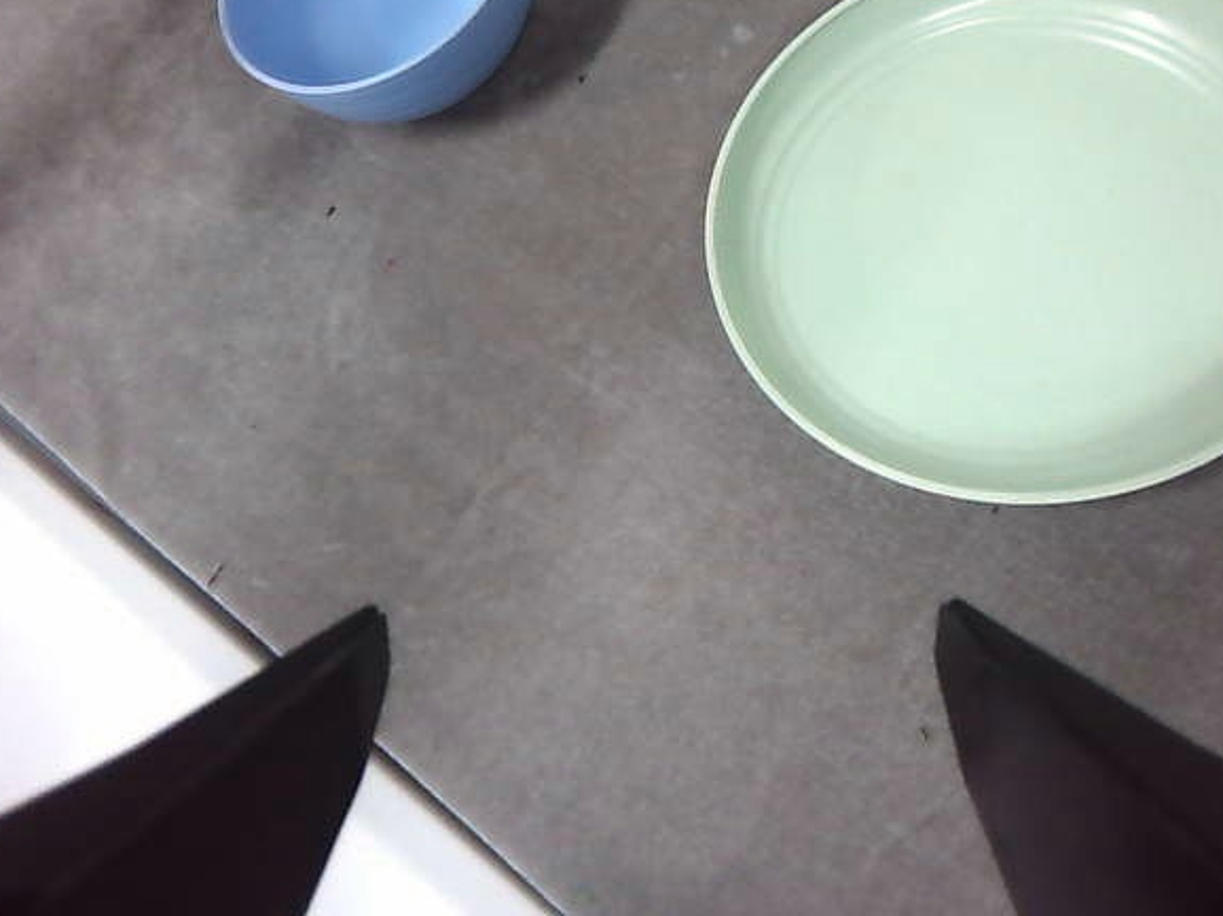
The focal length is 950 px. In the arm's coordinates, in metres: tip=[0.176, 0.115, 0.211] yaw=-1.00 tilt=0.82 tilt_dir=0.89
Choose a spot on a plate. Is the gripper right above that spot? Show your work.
Plate: pixel (1014, 218)
Spot straight below the gripper: (854, 737)
Gap right in the image ≈ 0.066 m
Gap up in the image ≈ 0.166 m
Image right, in the arm's axes = (cos(yaw), sin(yaw)) = (cos(-1.00), sin(-1.00)) = (0.540, -0.841)
Image up, in the arm's axes = (-sin(yaw), cos(yaw)) = (0.841, 0.540)
Move = gap right × image right + gap up × image up = 0.066 × (0.540, -0.841) + 0.166 × (0.841, 0.540) = (0.175, 0.034) m
Goal = tip + move = (0.176, 0.115) + (0.175, 0.034) = (0.351, 0.149) m
Distance to move = √(0.175² + 0.034²) = 0.178 m
Lined up (within 0.02 m)? 0.178 ≥ 0.02, so no
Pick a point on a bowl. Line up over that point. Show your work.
Bowl: pixel (371, 11)
Spot straight below the gripper: (854, 737)
Gap right in the image ≈ -0.192 m
Gap up in the image ≈ 0.311 m
Image right, in the arm's axes = (cos(yaw), sin(yaw)) = (cos(-1.00), sin(-1.00)) = (0.540, -0.841)
Image up, in the arm's axes = (-sin(yaw), cos(yaw)) = (0.841, 0.540)
Move = gap right × image right + gap up × image up = -0.192 × (0.540, -0.841) + 0.311 × (0.841, 0.540) = (0.158, 0.329) m
Goal = tip + move = (0.176, 0.115) + (0.158, 0.329) = (0.334, 0.444) m
Distance to move = √(0.158² + 0.329²) = 0.365 m
Lined up before the move (within 0.02 m)? 0.365 ≥ 0.02, so no
